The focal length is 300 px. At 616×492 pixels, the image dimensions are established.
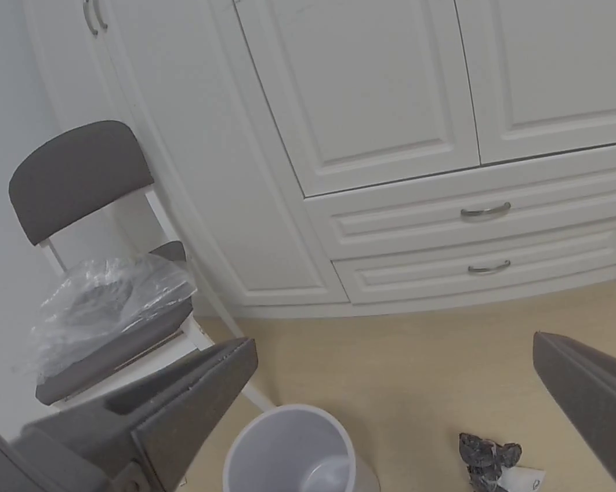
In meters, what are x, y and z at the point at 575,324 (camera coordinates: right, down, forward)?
(0.658, 0.237, 0.573)

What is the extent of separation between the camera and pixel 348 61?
48.0 cm

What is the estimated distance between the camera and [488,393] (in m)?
0.58

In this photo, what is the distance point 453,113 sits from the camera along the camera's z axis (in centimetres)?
47.4

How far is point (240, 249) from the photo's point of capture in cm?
89.1

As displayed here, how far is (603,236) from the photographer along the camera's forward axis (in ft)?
1.65

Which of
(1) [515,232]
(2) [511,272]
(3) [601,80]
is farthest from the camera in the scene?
(2) [511,272]

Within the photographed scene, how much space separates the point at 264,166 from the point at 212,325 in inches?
29.85

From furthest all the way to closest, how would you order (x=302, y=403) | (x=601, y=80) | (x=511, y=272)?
(x=302, y=403), (x=511, y=272), (x=601, y=80)

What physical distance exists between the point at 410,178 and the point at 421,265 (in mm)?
249

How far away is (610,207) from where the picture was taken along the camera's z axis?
445mm

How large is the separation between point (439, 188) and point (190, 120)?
1.930 feet

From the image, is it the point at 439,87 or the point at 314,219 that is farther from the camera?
the point at 314,219

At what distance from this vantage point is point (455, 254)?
66.7 centimetres

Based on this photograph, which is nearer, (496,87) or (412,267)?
(496,87)

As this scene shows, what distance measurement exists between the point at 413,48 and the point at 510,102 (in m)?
0.21

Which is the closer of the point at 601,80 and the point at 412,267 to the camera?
the point at 601,80

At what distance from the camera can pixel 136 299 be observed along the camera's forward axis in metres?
0.55

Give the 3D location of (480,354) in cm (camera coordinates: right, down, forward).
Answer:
(41.4, 29.1, 66.4)

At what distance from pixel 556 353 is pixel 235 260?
90.7cm

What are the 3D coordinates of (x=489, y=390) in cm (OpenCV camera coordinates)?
(39.1, 35.2, 58.8)

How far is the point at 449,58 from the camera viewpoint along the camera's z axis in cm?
41.5

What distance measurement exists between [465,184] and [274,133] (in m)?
0.42
